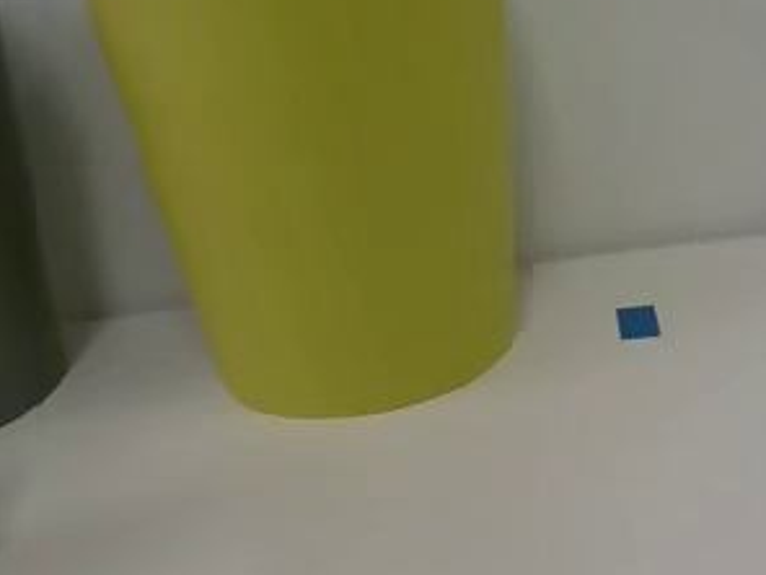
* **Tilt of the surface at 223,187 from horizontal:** 85°
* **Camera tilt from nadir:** 70°
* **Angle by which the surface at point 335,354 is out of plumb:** 2°
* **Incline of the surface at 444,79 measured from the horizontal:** 86°
